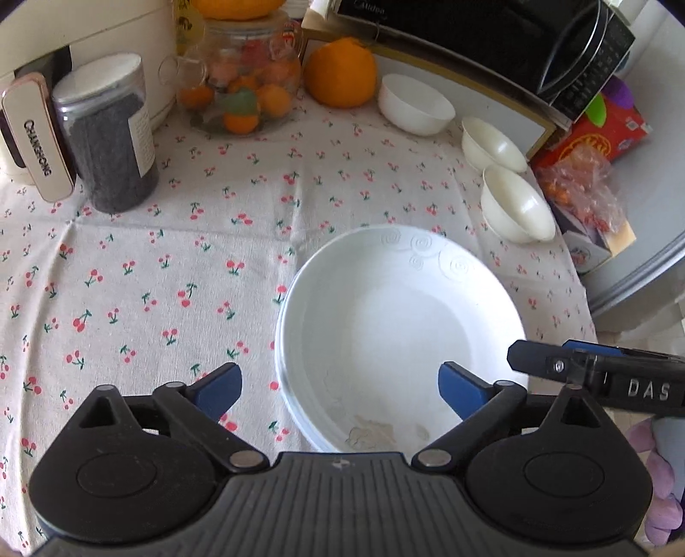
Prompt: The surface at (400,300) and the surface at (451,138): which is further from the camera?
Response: Of the surface at (400,300) and the surface at (451,138), the more remote from the camera is the surface at (451,138).

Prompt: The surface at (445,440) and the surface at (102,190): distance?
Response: The vector from the surface at (445,440) to the surface at (102,190) has a length of 272 mm.

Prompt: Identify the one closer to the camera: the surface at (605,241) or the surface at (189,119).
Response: Measured from the camera, the closer of the surface at (605,241) and the surface at (189,119) is the surface at (189,119).

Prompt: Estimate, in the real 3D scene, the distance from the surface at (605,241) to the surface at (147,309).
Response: Straight-line distance, the surface at (605,241) to the surface at (147,309): 966 mm.

